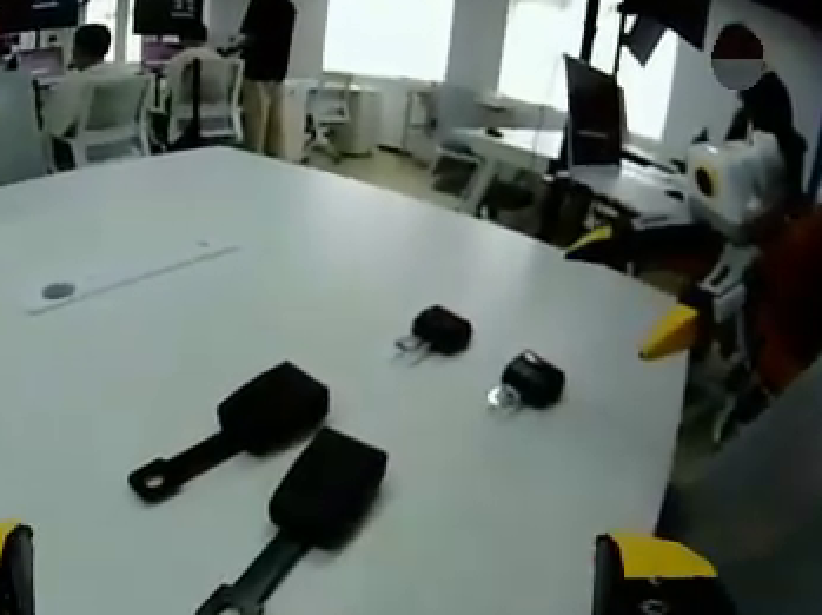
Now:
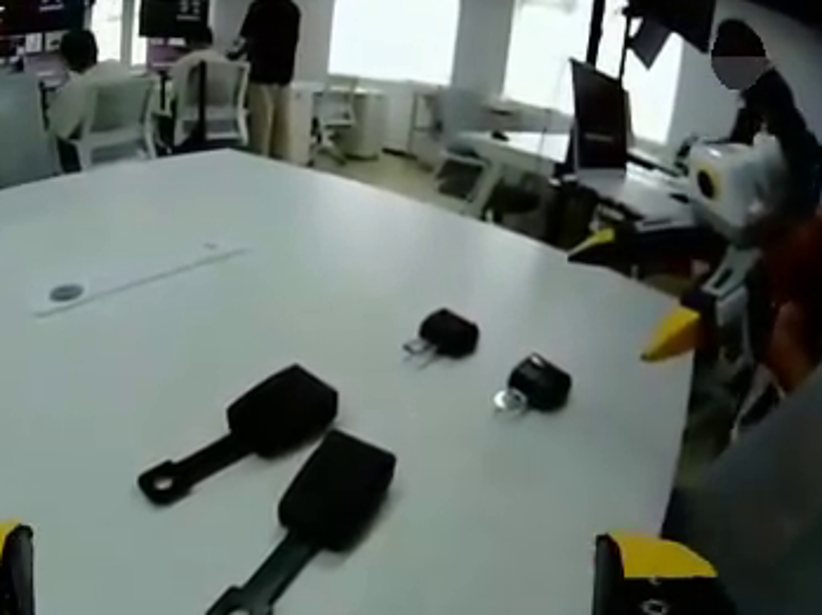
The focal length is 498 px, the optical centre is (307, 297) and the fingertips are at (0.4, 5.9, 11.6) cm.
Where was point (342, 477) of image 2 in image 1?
[334, 474]
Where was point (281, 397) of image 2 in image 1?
[272, 394]
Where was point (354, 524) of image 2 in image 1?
[345, 521]
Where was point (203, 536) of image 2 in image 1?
[194, 534]
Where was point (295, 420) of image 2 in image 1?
[286, 417]
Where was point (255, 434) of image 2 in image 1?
[246, 432]
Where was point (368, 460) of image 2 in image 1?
[360, 457]
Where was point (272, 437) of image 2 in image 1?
[263, 434]
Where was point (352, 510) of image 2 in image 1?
[343, 507]
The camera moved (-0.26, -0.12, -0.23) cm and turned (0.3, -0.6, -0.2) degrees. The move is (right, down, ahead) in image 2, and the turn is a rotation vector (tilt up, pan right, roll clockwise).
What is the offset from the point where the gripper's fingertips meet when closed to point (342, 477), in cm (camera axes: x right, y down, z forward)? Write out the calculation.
Same point in image 1: (334, 474)
Lens distortion: small
With the camera's turn undone = (334, 474) rotated by (-0.3, 0.6, 0.2) degrees = (339, 477)
Shift in x = 339 - 342 = -3 px, too small to triangulate
Estimated depth ≈ 29.4 cm
Right of the camera ≈ 2.2 cm
Down from the camera ≈ 11.1 cm
Offset = (right, down, depth) - fingertips = (2.2, 11.1, 29.4) - (0.4, 5.9, 11.6) = (1.8, 5.2, 17.8) cm
Between the fingers? no
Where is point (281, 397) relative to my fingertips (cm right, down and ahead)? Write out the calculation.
Same point in image 1: (272, 394)
Lens distortion: small
With the camera's turn undone = (272, 394) rotated by (-0.3, 0.6, 0.2) degrees = (277, 397)
Shift in x = 277 - 281 = -4 px, too small to triangulate
Estimated depth ≈ 35.8 cm
Right of the camera = (x - centre x) * depth / focal length = (281 - 307) * 35.8 / 498 = -1.9 cm
Down from the camera = (y - centre y) * depth / focal length = (397 - 297) * 35.8 / 498 = 7.2 cm
Offset = (right, down, depth) - fingertips = (-1.9, 7.2, 35.8) - (0.4, 5.9, 11.6) = (-2.3, 1.3, 24.2) cm
Between the fingers? no
